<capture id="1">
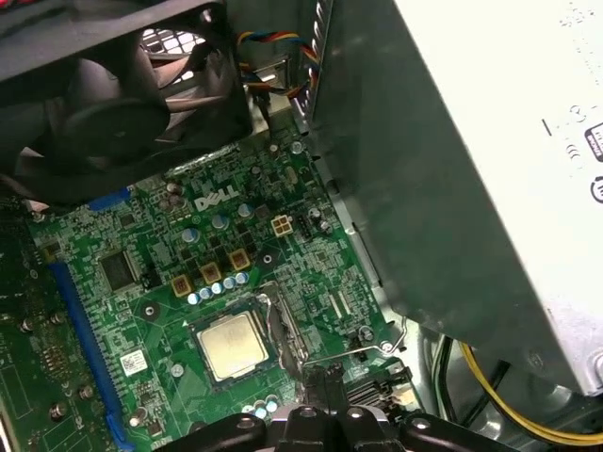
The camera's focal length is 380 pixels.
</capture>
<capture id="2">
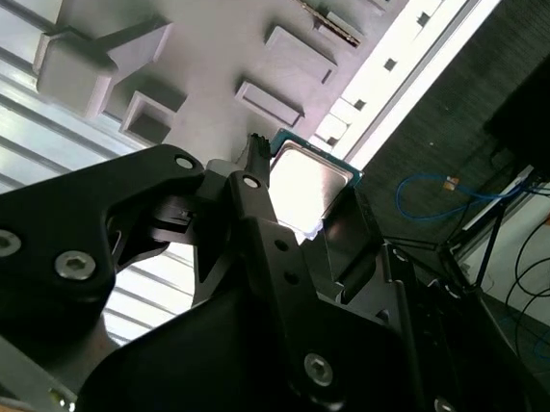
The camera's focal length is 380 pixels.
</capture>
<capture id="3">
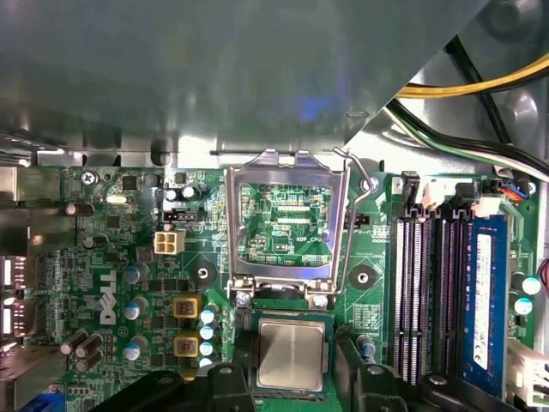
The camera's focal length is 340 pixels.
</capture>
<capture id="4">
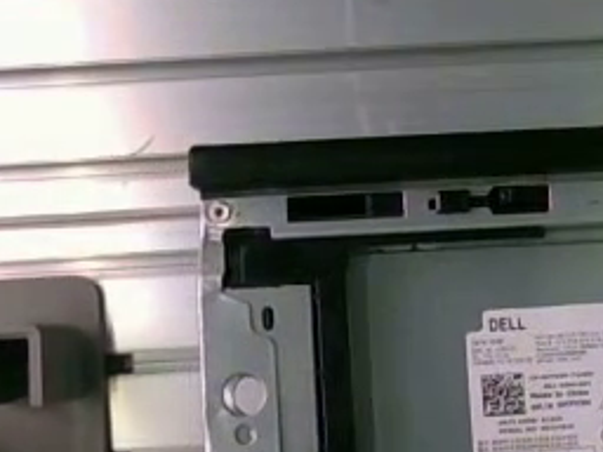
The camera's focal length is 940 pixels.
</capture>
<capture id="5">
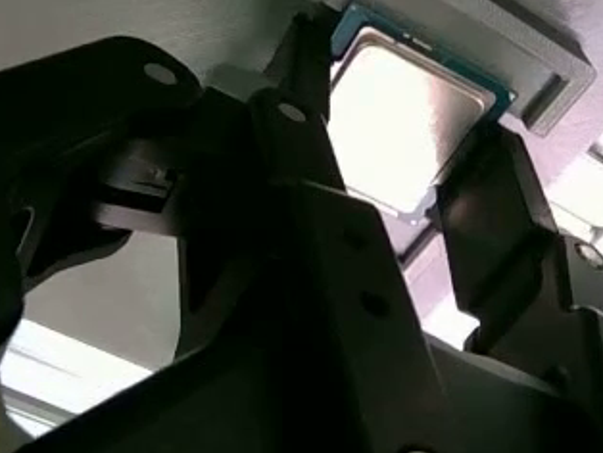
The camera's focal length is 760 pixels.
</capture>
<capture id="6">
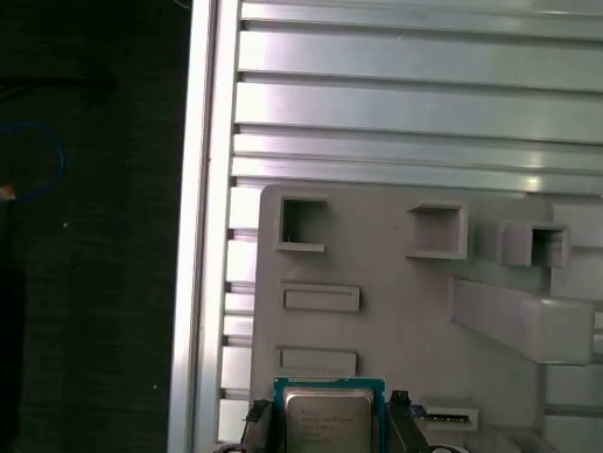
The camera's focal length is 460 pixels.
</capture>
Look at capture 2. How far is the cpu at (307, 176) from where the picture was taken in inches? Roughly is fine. 6
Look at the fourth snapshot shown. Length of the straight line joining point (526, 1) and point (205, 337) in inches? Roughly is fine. 10
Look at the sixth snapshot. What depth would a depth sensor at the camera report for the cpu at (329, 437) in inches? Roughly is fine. 6
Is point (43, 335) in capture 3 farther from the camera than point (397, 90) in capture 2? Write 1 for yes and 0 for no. 0
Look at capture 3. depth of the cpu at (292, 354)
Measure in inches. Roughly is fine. 6
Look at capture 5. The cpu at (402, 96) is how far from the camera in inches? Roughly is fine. 6
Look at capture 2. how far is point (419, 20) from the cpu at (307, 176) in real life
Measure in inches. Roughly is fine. 9
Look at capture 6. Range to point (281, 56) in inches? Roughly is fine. 14
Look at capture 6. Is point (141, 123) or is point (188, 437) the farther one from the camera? point (141, 123)
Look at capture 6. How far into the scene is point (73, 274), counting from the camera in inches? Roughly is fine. 47
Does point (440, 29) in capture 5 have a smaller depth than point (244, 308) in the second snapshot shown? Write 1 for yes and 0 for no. 0
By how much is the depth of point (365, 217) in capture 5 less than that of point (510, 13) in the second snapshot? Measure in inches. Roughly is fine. 37
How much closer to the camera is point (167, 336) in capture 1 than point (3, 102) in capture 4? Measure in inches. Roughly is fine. 7
